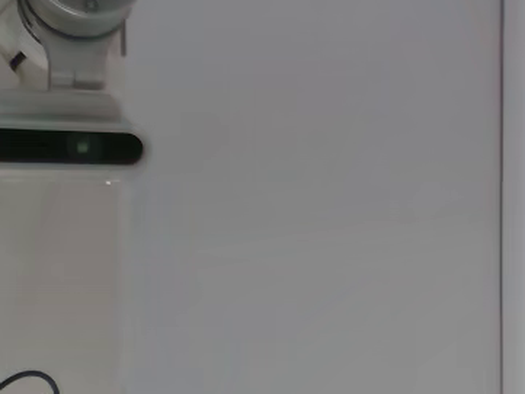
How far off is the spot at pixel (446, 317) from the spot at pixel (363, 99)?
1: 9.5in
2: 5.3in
1
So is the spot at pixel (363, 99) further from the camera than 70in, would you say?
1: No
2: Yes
1
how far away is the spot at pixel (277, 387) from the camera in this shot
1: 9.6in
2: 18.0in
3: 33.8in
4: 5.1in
3
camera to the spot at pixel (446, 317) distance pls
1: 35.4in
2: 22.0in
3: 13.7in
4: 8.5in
1
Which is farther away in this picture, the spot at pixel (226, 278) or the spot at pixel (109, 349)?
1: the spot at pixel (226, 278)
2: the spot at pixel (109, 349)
2
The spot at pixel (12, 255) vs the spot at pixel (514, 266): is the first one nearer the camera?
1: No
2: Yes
1
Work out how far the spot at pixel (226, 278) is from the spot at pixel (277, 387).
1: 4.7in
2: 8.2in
1
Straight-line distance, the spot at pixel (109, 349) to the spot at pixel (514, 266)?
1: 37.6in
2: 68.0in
1
